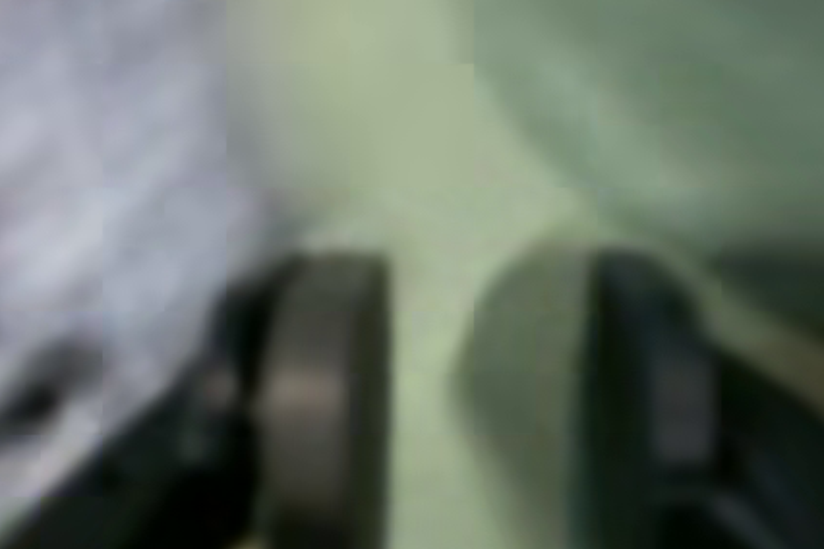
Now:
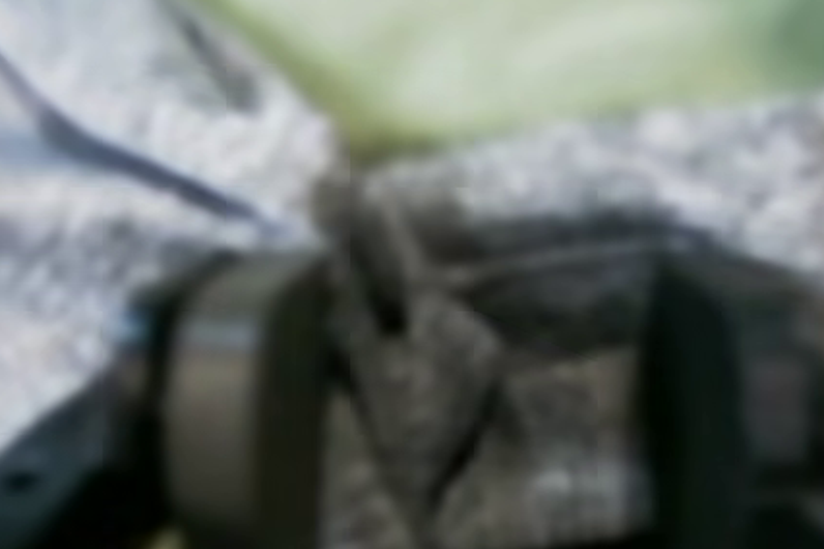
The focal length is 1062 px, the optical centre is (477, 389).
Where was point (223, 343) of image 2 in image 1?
moved
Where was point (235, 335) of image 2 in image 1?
moved
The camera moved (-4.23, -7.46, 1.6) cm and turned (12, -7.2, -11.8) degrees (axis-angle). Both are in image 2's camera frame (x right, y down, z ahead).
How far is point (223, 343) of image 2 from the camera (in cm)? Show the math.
Match in image 1: it moved, so can't triangulate
Depth by eye ≈ 8.4 cm
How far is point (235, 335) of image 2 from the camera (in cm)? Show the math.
Match in image 1: it moved, so can't triangulate
Depth by eye ≈ 8.4 cm
